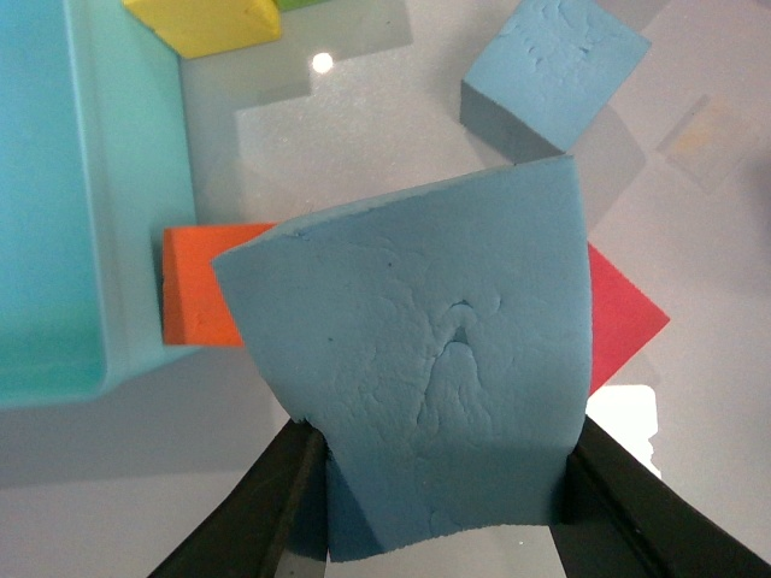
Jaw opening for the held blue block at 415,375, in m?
0.055
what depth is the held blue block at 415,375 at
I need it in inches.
3.2
